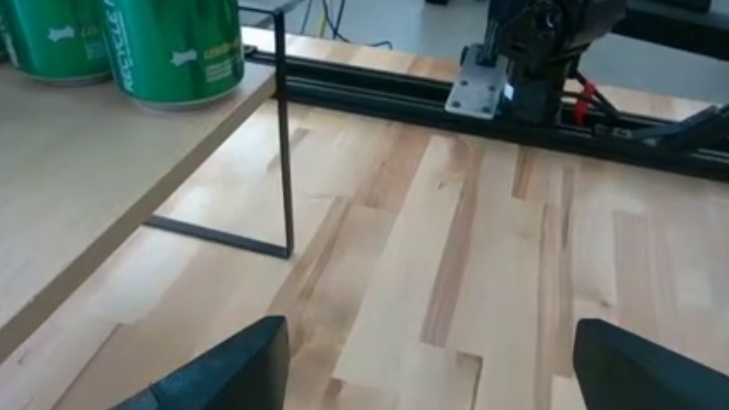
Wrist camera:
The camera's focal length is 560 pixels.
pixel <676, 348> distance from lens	14.2 inches
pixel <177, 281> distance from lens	15.6 inches
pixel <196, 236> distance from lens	17.1 inches
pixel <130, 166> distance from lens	9.8 inches
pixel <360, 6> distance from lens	130.8 inches
